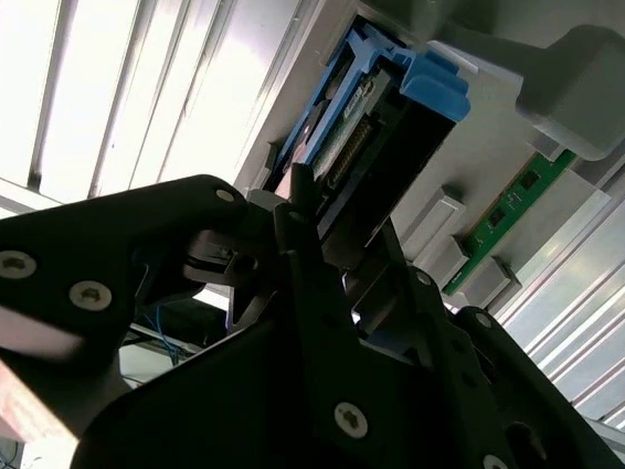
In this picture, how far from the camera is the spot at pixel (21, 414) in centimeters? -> Roughly 6 centimeters
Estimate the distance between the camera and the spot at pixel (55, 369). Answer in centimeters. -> Roughly 7 centimeters
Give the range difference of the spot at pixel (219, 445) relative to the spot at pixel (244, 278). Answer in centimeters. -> Roughly -6 centimeters
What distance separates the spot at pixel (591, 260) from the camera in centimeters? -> Roughly 32 centimeters
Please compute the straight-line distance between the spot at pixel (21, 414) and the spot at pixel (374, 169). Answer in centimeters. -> Roughly 10 centimeters
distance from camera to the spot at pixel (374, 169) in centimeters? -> Roughly 12 centimeters
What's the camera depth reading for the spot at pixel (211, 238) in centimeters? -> Roughly 11 centimeters
